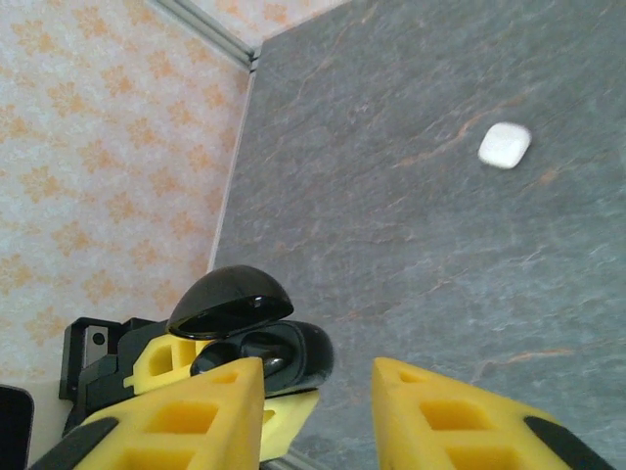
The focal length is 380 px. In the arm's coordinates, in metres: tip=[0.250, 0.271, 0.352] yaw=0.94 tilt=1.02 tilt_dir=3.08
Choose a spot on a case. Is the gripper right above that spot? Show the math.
Case: at (303, 357)
Going straight down, the gripper lands at: (573, 371)
Gap right in the picture ≈ -0.016 m
Gap up in the picture ≈ 0.005 m
Picture right, in the arm's axes = (cos(yaw), sin(yaw)) = (cos(0.94), sin(0.94)) = (0.590, 0.808)
Picture up, in the arm's axes = (-sin(yaw), cos(yaw)) = (-0.808, 0.590)
Move = gap right · picture right + gap up · picture up = -0.016 · (0.590, 0.808) + 0.005 · (-0.808, 0.590) = (-0.013, -0.010) m
Target = tip + move = (0.250, 0.271) + (-0.013, -0.010) = (0.237, 0.261) m
Distance to move = √((-0.013)² + (-0.010)²) = 0.016 m
Lined up (within 0.02 m)? 0.016 < 0.02, so yes
